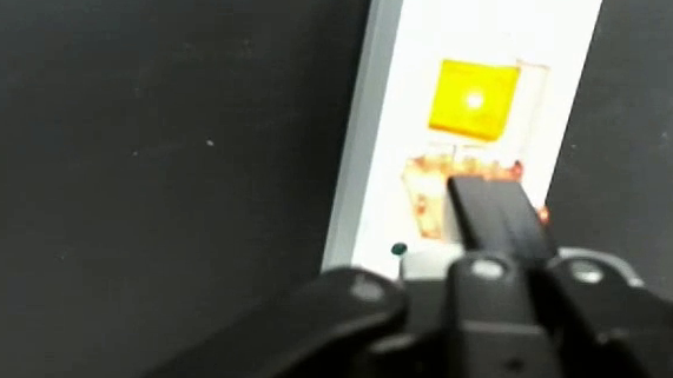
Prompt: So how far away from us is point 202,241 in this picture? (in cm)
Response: It's about 27.2 cm away.

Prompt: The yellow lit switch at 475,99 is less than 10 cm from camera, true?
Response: no

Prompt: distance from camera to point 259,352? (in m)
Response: The depth is 0.107 m.

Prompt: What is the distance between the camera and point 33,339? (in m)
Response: That's 0.278 m.

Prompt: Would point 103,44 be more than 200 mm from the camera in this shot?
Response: yes

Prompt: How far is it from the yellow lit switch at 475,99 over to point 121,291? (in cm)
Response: They're about 12.8 cm apart.

